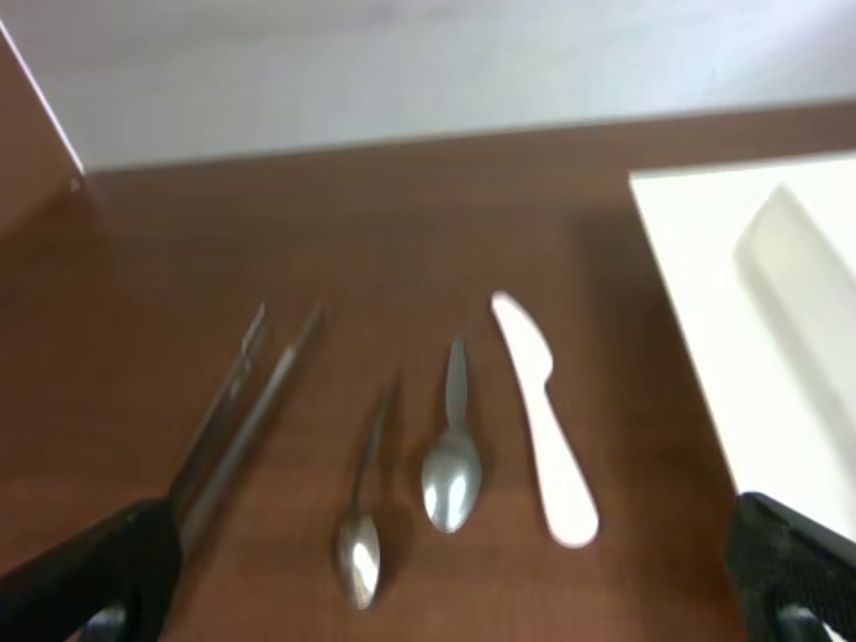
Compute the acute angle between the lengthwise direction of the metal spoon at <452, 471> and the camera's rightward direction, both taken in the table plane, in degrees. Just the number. 80
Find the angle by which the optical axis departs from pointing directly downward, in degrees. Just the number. 51
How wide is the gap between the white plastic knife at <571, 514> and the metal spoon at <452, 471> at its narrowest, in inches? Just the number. 1
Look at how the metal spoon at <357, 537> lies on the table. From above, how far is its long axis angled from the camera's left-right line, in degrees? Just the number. 88
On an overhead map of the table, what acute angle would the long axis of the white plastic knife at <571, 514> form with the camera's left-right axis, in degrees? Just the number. 86
